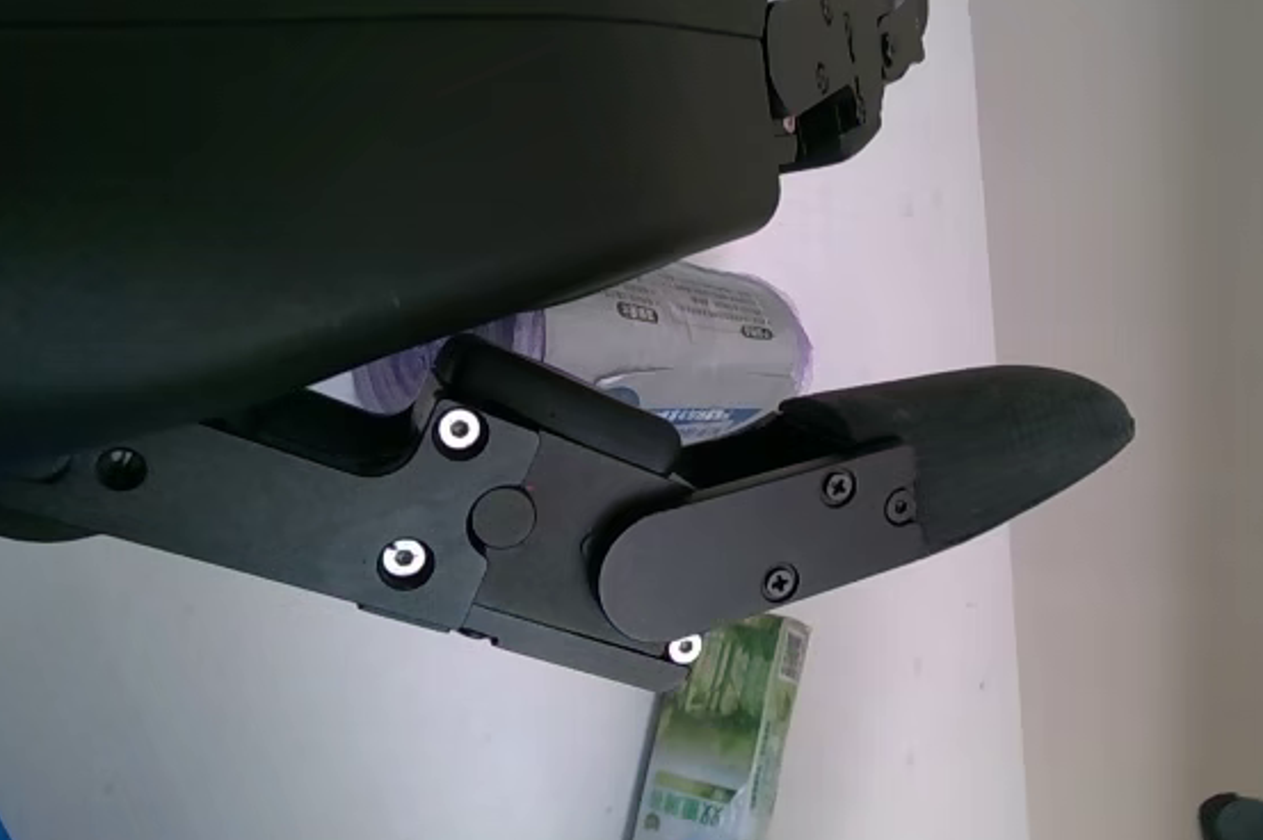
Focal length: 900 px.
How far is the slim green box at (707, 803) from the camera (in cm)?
24.5
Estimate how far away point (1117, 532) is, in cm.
48.9
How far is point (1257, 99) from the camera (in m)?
0.398
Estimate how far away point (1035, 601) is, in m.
0.520
